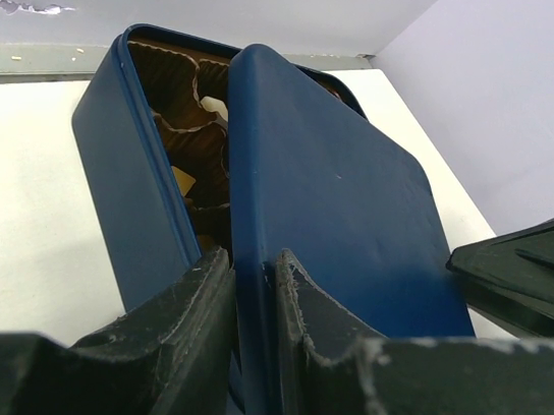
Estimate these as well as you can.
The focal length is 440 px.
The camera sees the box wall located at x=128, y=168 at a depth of 7.4 inches.
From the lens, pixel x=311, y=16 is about 17.0 inches away.
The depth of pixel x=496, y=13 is 20.6 inches.
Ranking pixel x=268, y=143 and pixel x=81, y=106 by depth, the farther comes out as pixel x=81, y=106.
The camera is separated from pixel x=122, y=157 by 7.5 inches.
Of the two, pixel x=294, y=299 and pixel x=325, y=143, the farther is pixel x=325, y=143.
